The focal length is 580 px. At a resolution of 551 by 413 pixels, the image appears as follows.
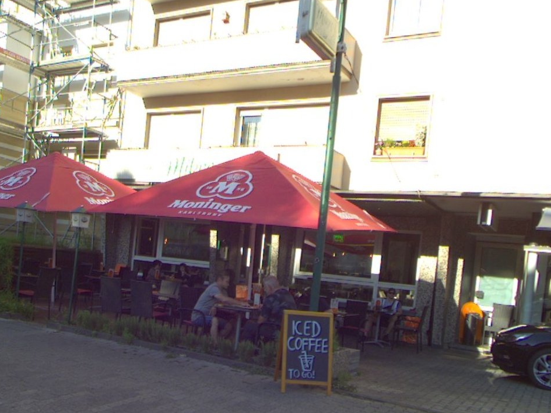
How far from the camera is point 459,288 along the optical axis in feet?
43.0

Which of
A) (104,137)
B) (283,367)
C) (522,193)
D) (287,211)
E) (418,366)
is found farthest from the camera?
(104,137)

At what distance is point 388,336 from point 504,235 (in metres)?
3.30

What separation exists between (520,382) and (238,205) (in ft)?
17.7

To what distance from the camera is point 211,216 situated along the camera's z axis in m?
8.06

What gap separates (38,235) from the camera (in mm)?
18997

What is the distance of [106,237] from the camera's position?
17085 mm

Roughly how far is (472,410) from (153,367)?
3.74 m

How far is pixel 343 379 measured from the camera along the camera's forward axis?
672cm

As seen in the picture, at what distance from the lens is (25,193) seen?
413 inches

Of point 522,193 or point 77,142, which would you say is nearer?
point 522,193

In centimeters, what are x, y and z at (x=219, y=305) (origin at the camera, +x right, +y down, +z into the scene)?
(-80, 135, 802)

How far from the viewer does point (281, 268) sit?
48.1ft

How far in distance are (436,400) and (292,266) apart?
8.11 meters

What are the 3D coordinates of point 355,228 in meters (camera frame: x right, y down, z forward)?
(1.15, 0.31, 8.53)

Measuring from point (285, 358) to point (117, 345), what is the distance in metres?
2.77

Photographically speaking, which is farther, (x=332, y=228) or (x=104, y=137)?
(x=104, y=137)

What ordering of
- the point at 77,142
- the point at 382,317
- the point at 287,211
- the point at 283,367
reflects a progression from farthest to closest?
the point at 77,142, the point at 382,317, the point at 287,211, the point at 283,367

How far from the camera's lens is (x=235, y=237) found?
15.9 meters

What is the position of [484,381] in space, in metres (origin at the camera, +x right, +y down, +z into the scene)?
(3.30, 2.70, 9.28)

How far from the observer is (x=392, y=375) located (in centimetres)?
857

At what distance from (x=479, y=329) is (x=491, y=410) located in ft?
22.4

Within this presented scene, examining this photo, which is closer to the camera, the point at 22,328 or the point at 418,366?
the point at 22,328
